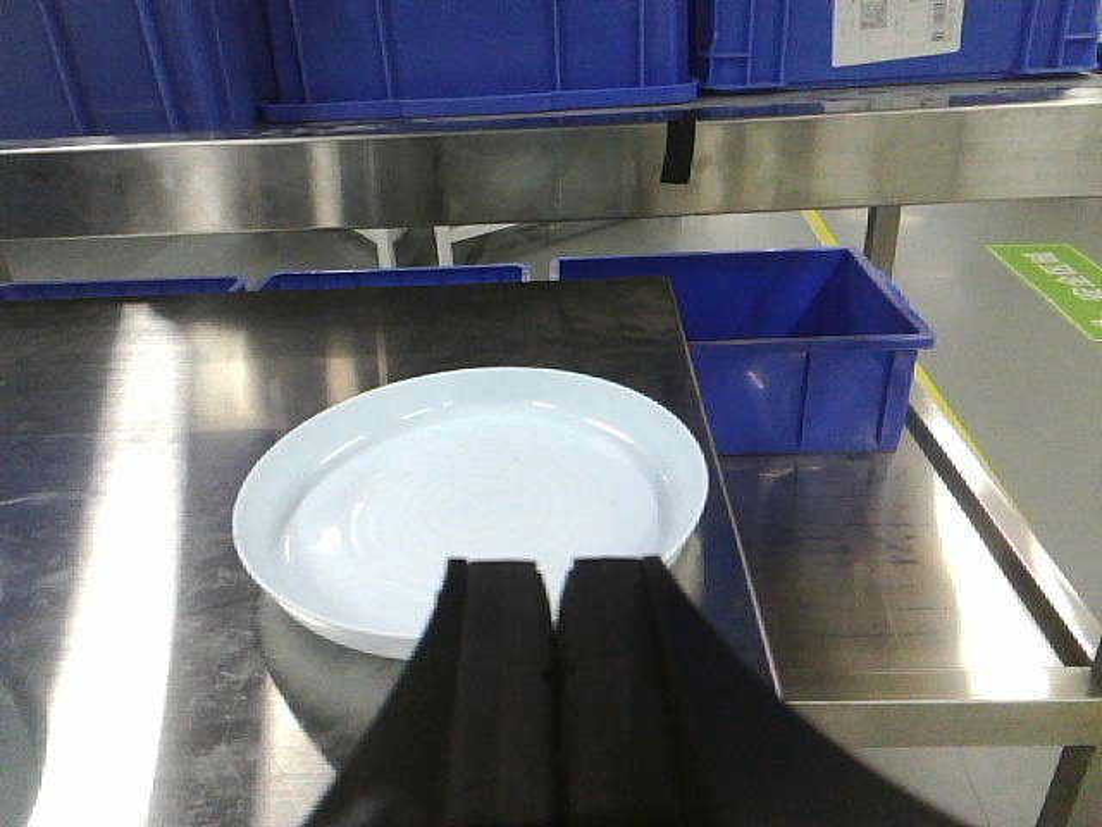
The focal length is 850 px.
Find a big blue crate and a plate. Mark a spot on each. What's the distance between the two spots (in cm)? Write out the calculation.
Big blue crate: pixel (801, 305), depth: about 112.9 cm
Plate: pixel (553, 469), depth: about 38.4 cm
Gap in the image plane: about 35.8 cm
Depth gap = 112.9 - 38.4 = 74.5 cm
Straight-line distance = sqrt(gap in the image plane^2 + depth gap^2) = sqrt(35.8^2 + 74.5^2) = 82.7 cm
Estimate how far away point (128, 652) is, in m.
0.305
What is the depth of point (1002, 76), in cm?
70.1
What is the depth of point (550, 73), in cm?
66.2
